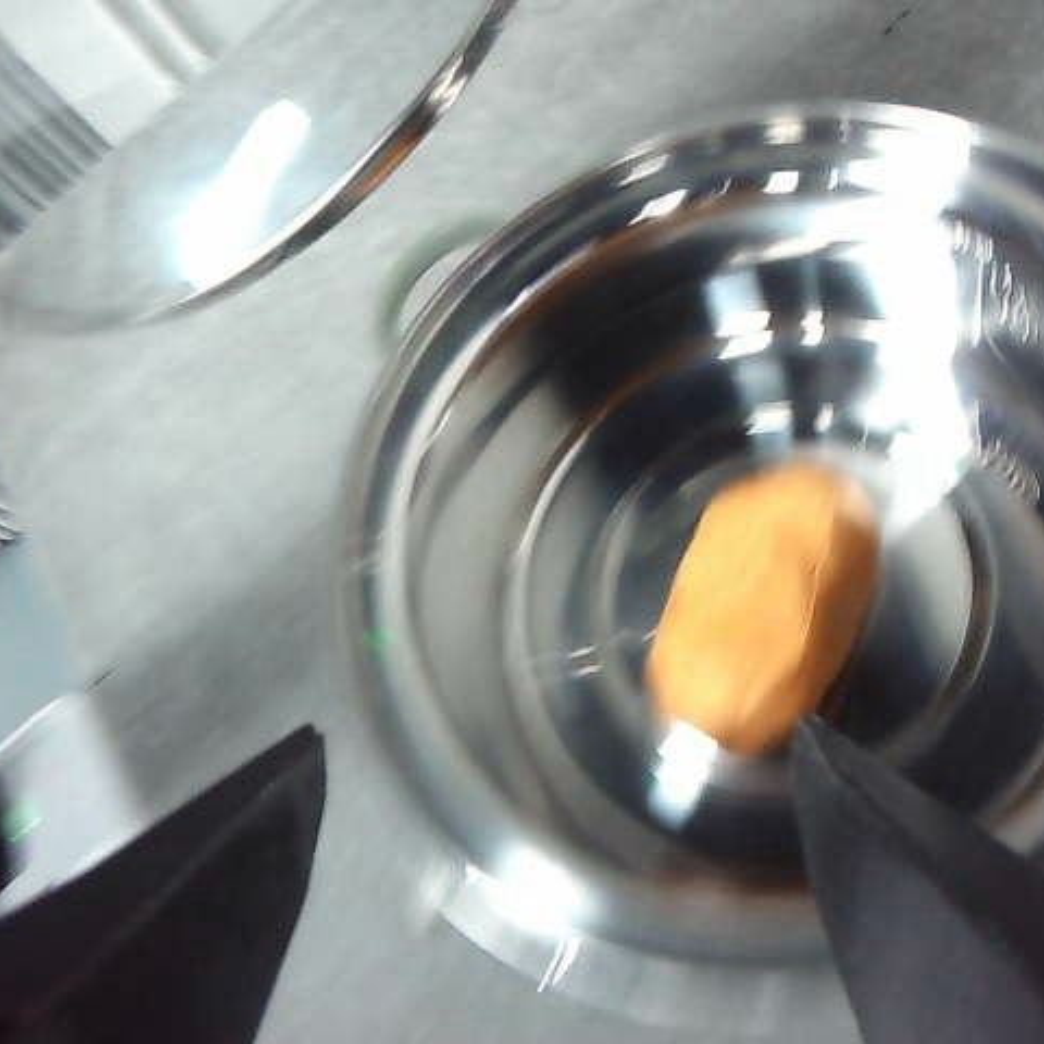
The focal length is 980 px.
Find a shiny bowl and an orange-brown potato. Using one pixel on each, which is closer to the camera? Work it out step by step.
Shiny bowl: at (877, 292), depth ~ 30.7 cm
Orange-brown potato: at (777, 577), depth ~ 27.9 cm
Comparison: 27.9 < 30.7
Answer: orange-brown potato
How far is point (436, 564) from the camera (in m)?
0.32
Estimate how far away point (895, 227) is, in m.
0.28
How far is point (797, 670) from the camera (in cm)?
27.3
